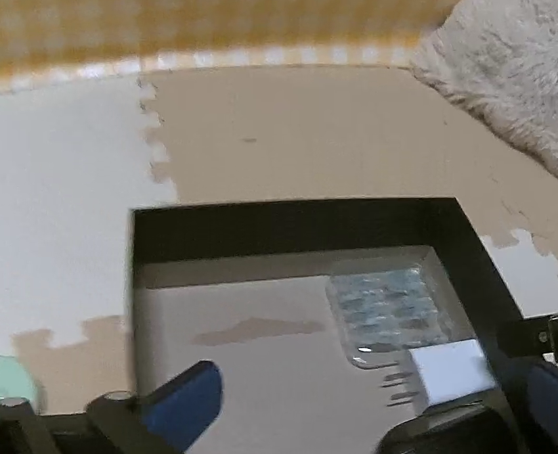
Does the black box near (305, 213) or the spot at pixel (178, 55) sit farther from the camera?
The spot at pixel (178, 55)
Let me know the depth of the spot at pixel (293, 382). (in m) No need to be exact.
About 0.27m
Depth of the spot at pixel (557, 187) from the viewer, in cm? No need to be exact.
About 45cm
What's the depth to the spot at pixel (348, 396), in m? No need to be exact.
About 0.27m
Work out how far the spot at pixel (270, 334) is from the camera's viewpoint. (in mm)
About 288mm
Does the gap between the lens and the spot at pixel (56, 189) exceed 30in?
No
